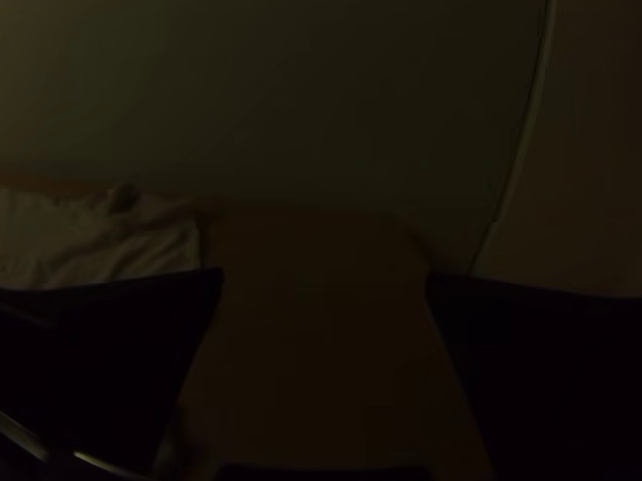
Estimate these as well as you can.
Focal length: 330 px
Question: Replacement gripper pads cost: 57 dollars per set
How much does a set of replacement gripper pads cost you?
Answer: A set of replacement gripper pads costs 57 dollars.

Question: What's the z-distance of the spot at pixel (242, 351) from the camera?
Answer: 0.277m

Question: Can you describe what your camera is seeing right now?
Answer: It is a very dim view of a brown surface with a pale, wrinkled piece of cloth on the left, a plain greenish-grey area behind, and dark gripper parts on both sides.

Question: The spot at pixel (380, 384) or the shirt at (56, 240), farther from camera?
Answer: The shirt at (56, 240)

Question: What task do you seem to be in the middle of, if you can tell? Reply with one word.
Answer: Unclear

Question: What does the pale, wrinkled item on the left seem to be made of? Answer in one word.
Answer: Fabric

